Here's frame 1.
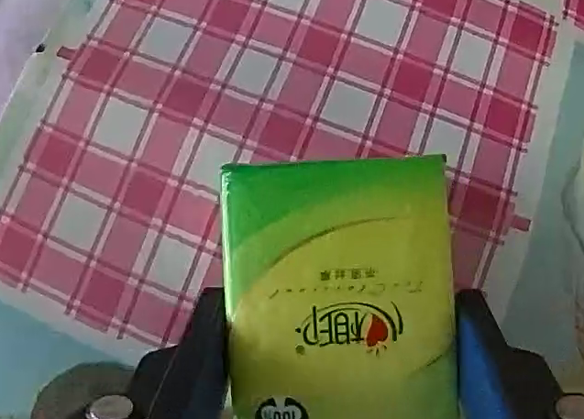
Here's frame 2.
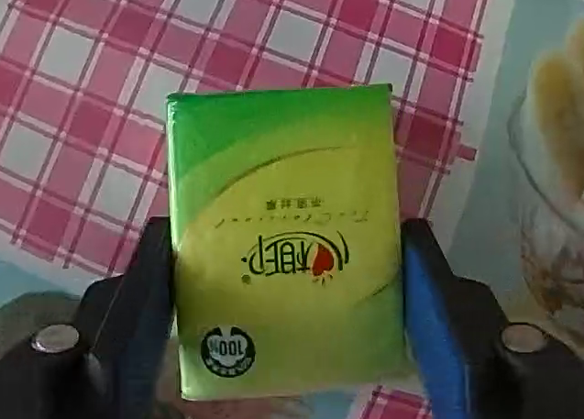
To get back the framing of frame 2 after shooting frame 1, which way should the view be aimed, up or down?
Down
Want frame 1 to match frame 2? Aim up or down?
Down
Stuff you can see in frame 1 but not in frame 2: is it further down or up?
Up
